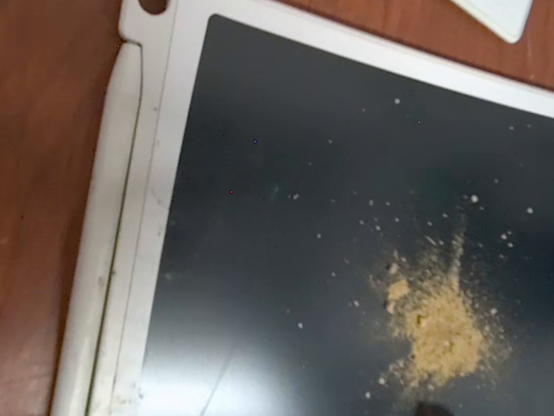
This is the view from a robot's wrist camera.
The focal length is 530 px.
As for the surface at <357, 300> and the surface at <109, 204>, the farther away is the surface at <357, 300>.
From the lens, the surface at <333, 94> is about 15.3 cm away.
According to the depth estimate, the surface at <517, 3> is 17.9 cm from the camera.
